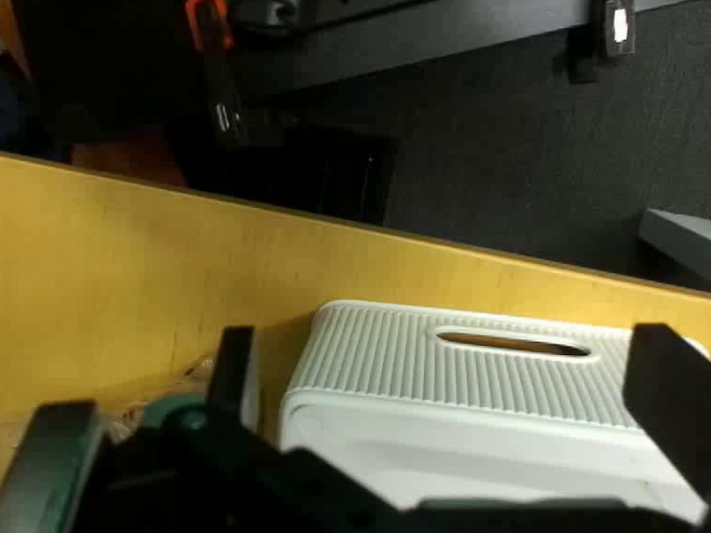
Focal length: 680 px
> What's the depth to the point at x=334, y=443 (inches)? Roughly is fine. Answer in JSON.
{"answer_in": 15}
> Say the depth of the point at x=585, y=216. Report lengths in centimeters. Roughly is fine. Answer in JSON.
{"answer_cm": 123}
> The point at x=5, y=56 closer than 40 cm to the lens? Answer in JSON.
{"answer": false}
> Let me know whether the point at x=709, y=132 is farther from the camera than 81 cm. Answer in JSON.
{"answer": true}
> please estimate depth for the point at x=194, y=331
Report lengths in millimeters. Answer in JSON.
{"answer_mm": 554}
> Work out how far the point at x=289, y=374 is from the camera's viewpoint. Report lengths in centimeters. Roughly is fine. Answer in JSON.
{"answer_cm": 55}
